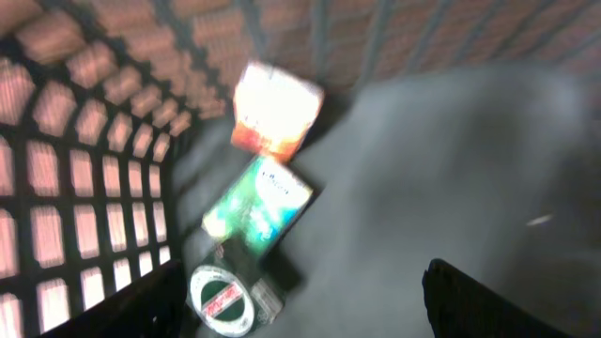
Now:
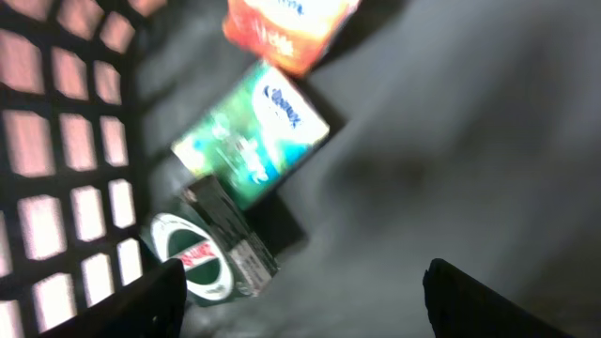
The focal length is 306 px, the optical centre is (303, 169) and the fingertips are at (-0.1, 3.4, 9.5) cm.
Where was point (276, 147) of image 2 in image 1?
[276, 212]
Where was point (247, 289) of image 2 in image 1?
[265, 319]
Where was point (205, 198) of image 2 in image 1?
[231, 251]
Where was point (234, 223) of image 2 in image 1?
[252, 268]
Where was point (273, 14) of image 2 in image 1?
[265, 126]
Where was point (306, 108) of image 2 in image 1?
[294, 180]
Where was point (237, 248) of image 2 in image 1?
[257, 284]
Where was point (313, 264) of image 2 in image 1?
[314, 298]
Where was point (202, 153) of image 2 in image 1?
[223, 223]
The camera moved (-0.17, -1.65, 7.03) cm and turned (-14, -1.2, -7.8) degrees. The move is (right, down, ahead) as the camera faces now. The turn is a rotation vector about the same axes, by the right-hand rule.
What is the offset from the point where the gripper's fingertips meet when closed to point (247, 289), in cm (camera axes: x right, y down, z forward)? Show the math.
Same point in image 1: (265, 319)
Lens distortion: small
Corrected for the turn = (265, 319) rotated by (14, 1.2, 7.8) degrees = (261, 229)
Parallax in y = 229 - 289 = -60 px
Pixels from centre = 229 - 169 = 60 px
Depth = (focal length * move down - pixels from centre * move ahead) / parallax = (306 * (-1.65) - 60 * 7.03) / (-60) = (-504.9 - 421.8) / (-60) = -926.7 / (-60) = 15.4 cm
Right of the camera = (x - centre x) * depth / focal length = (247 - 303) * 15.4 / 306 = -2.8 cm
Down from the camera = (y - centre y) * depth / focal length = (289 - 169) * 15.4 / 306 = 6.0 cm
From the fingertips = (right, down, depth) - fingertips = (-2.8, 6.0, 15.4) - (-0.1, 3.4, 9.5) = (-2.7, 2.6, 5.9) cm
Is that point where the fingertips would close? no
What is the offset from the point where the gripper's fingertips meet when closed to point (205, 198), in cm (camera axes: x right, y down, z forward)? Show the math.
Same point in image 1: (231, 251)
Lens distortion: small
Corrected for the turn = (231, 251) rotated by (14, 1.2, 7.8) degrees = (235, 165)
Parallax in y = 165 - 198 = -33 px
Pixels from centre = 165 - 169 = -4 px
Depth = (focal length * move down - pixels from centre * move ahead) / parallax = (306 * (-1.65) - (-4) * 7.03) / (-33) = (-504.9 - (-28.12)) / (-33) = -476.78 / (-33) = 14.4 cm
Right of the camera = (x - centre x) * depth / focal length = (205 - 303) * 14.4 / 306 = -4.6 cm
Down from the camera = (y - centre y) * depth / focal length = (198 - 169) * 14.4 / 306 = 1.4 cm
From the fingertips = (right, down, depth) - fingertips = (-4.6, 1.4, 14.4) - (-0.1, 3.4, 9.5) = (-4.5, -2.0, 4.9) cm
Is that point where the fingertips would close? no
